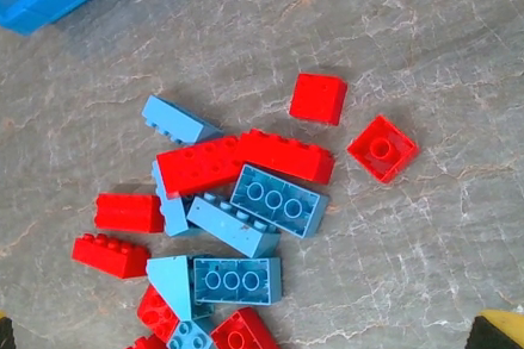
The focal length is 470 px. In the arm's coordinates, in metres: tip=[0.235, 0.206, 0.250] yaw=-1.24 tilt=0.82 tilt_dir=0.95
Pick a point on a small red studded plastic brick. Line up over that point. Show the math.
Small red studded plastic brick: at (382, 148)
Going straight down, the gripper lands at: (438, 271)
Gap right in the image ≈ -0.025 m
Gap up in the image ≈ 0.078 m
Image right, in the arm's axes = (cos(yaw), sin(yaw)) = (cos(-1.24), sin(-1.24)) = (0.325, -0.946)
Image up, in the arm's axes = (-sin(yaw), cos(yaw)) = (0.946, 0.325)
Move = gap right × image right + gap up × image up = -0.025 × (0.325, -0.946) + 0.078 × (0.946, 0.325) = (0.066, 0.049) m
Goal = tip + move = (0.235, 0.206) + (0.066, 0.049) = (0.301, 0.255) m
Length of the move = √(0.066² + 0.049²) = 0.082 m
Already lined up (within 0.02 m)? 0.082 ≥ 0.02, so no
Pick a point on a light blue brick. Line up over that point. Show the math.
Light blue brick: at (271, 198)
Going straight down, the gripper lands at: (438, 271)
Gap right in the image ≈ -0.105 m
Gap up in the image ≈ 0.050 m
Image right, in the arm's axes = (cos(yaw), sin(yaw)) = (cos(-1.24), sin(-1.24)) = (0.325, -0.946)
Image up, in the arm's axes = (-sin(yaw), cos(yaw)) = (0.946, 0.325)
Move = gap right × image right + gap up × image up = -0.105 × (0.325, -0.946) + 0.050 × (0.946, 0.325) = (0.013, 0.116) m
Goal = tip + move = (0.235, 0.206) + (0.013, 0.116) = (0.248, 0.322) m
Length of the move = √(0.013² + 0.116²) = 0.117 m
Already lined up (within 0.02 m)? 0.117 ≥ 0.02, so no
